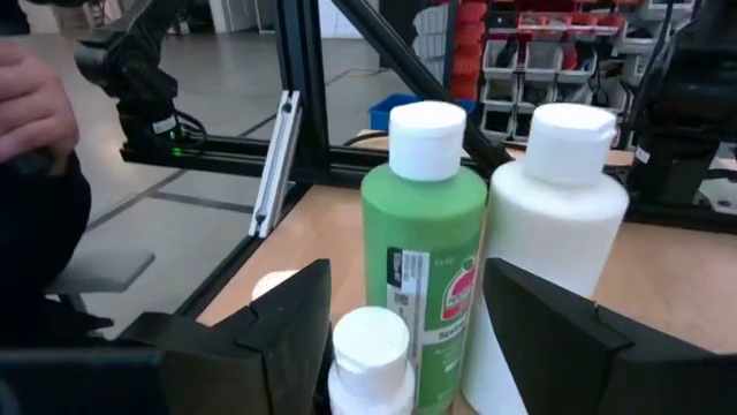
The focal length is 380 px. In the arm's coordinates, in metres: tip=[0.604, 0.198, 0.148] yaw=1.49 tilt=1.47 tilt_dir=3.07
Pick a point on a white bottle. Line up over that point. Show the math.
White bottle: pixel (559, 202)
Spot straight below the gripper: (406, 359)
Gap right in the picture ≈ 0.057 m
Gap up in the picture ≈ 0.031 m
Picture right, in the arm's axes = (cos(yaw), sin(yaw)) = (cos(1.49), sin(1.49)) = (0.081, 0.997)
Picture up, in the arm's axes = (-sin(yaw), cos(yaw)) = (-0.997, 0.081)
Move = gap right × picture right + gap up × picture up = 0.057 × (0.081, 0.997) + 0.031 × (-0.997, 0.081) = (-0.026, 0.059) m
Target = tip + move = (0.604, 0.198) + (-0.026, 0.059) = (0.578, 0.257) m
Length of the move = √((-0.026)² + 0.059²) = 0.064 m
Already lined up (within 0.02 m)? 0.064 ≥ 0.02, so no
